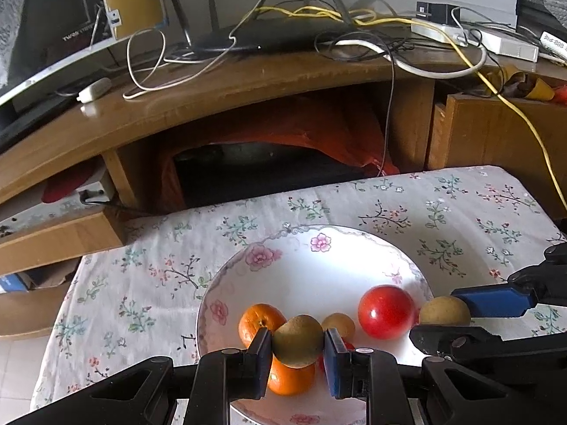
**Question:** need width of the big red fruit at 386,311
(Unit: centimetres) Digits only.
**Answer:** 4.1

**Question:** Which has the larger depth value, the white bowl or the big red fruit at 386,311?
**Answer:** white bowl

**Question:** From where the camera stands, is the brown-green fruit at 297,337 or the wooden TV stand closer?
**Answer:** brown-green fruit

